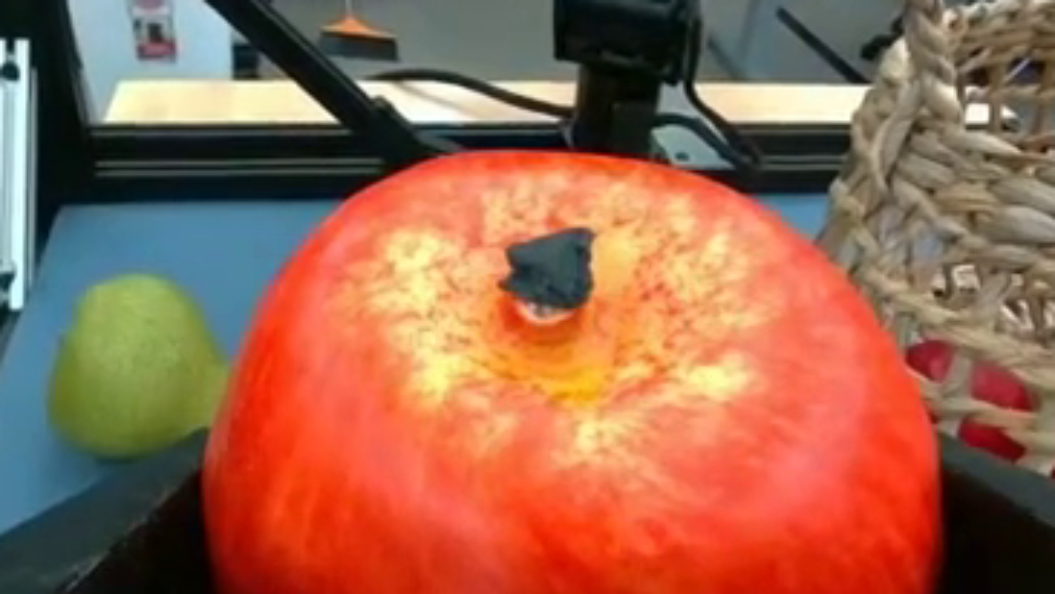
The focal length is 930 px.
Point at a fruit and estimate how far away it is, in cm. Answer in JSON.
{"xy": [569, 468], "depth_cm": 7.0}
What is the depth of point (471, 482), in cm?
7.0
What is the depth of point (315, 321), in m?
0.079
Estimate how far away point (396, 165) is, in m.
0.599
